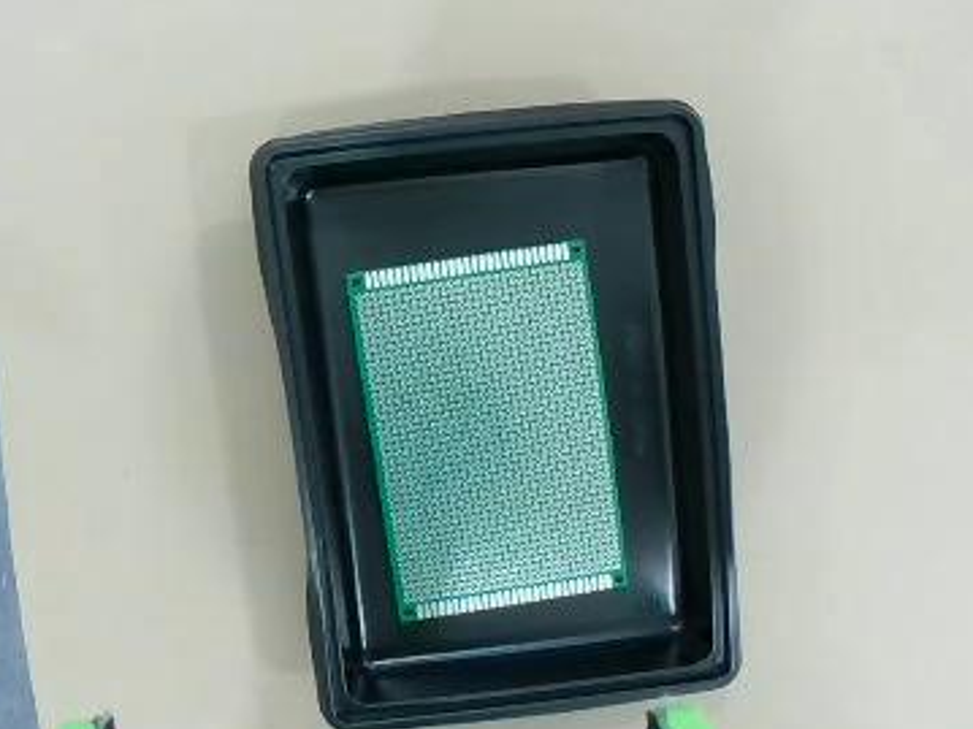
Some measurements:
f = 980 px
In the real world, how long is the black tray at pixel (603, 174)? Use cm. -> 19.2cm
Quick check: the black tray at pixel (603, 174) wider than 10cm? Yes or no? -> yes
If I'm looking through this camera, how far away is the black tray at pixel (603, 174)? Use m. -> 0.308m
